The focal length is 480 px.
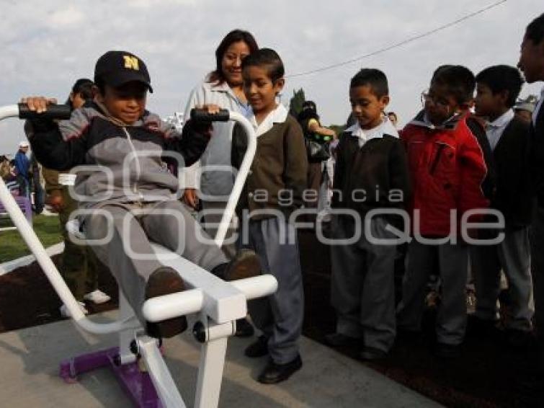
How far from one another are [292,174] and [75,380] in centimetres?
165

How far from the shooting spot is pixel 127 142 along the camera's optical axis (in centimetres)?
240

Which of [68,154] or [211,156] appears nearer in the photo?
[68,154]

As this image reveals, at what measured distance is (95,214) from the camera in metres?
2.16

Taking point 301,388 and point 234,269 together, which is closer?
point 234,269

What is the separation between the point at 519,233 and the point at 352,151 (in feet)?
4.20

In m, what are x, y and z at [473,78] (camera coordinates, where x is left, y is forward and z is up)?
(-1.19, 2.84, 0.74)

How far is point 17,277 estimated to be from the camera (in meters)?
4.68

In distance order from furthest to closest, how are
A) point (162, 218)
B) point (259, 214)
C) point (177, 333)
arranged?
point (259, 214), point (162, 218), point (177, 333)

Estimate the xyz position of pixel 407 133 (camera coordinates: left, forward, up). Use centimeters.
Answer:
(-87, 308, 45)

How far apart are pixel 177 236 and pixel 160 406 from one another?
76 cm

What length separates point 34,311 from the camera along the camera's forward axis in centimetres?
378

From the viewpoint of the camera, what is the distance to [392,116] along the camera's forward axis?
25.5ft

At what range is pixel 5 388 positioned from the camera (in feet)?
8.52

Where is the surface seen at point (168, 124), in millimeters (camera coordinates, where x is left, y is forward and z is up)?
(585, 2730, 452)

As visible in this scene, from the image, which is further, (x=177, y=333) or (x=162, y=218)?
(x=162, y=218)

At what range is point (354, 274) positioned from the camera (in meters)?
2.99

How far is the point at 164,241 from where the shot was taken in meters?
2.23

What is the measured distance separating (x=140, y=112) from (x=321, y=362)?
1.71m

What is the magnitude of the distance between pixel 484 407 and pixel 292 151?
1555mm

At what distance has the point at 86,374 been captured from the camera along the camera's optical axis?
8.98ft

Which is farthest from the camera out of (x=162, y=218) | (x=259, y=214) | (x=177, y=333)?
(x=259, y=214)

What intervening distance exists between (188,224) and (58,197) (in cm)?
188
